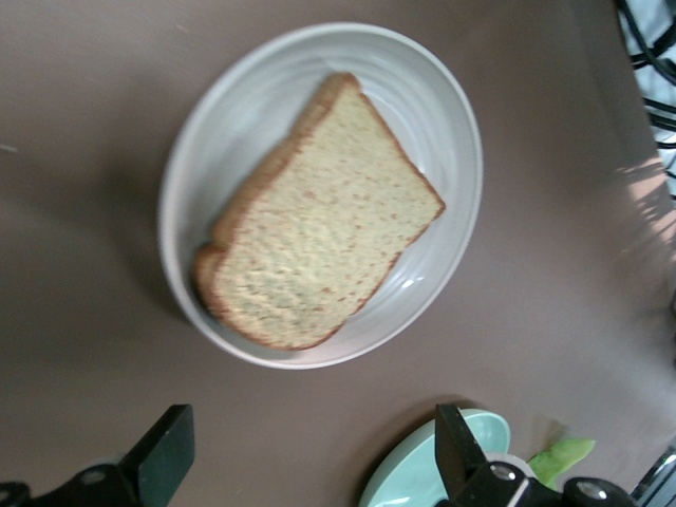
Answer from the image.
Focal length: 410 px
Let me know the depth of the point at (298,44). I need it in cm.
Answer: Roughly 19 centimetres.
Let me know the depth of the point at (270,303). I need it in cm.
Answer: Roughly 24 centimetres.
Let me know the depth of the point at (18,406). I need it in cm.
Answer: Roughly 21 centimetres.
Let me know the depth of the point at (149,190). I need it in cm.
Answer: Roughly 20 centimetres.
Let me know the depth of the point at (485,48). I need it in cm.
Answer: Roughly 26 centimetres.
